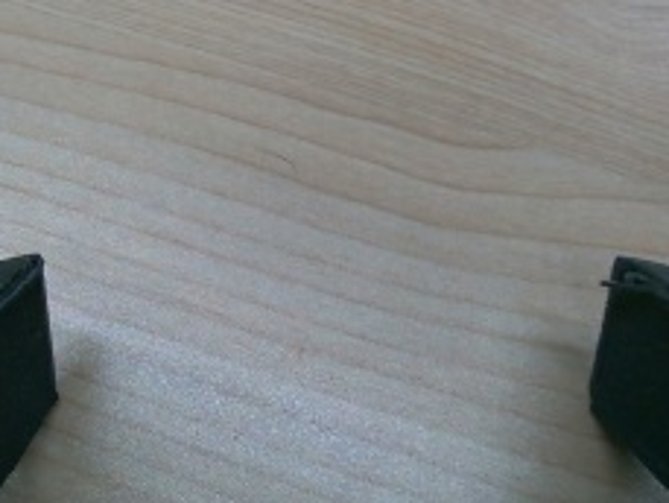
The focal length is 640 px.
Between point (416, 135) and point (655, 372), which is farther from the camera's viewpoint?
point (416, 135)

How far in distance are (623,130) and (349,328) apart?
0.228 feet

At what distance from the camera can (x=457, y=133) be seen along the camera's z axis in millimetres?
127

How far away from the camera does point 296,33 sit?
135mm

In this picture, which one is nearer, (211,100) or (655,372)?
(655,372)

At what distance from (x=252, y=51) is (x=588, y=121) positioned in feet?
0.226

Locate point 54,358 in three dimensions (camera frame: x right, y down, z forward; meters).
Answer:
(-0.045, 0.017, 0.098)

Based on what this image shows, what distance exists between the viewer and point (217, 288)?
0.107 metres

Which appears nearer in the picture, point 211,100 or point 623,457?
point 623,457

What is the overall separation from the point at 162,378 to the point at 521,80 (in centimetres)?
9.3

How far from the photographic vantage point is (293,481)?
9.4 centimetres

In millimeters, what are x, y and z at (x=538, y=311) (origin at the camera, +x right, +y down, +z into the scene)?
(34, 10, 111)

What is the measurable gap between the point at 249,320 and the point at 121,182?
0.036 metres

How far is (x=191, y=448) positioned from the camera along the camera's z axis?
0.310 feet

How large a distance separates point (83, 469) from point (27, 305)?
2.9cm

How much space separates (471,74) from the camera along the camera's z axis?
13.4 cm

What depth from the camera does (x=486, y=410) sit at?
102 mm

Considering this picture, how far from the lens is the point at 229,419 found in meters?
0.097

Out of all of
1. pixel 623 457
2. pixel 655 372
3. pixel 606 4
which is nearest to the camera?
pixel 655 372

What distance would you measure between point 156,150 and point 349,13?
0.054 meters

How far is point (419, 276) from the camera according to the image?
112 millimetres

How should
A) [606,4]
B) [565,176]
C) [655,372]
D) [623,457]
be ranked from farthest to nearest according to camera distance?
[606,4] → [565,176] → [623,457] → [655,372]

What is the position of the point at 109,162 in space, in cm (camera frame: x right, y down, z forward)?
(-4.3, -1.7, 11.6)
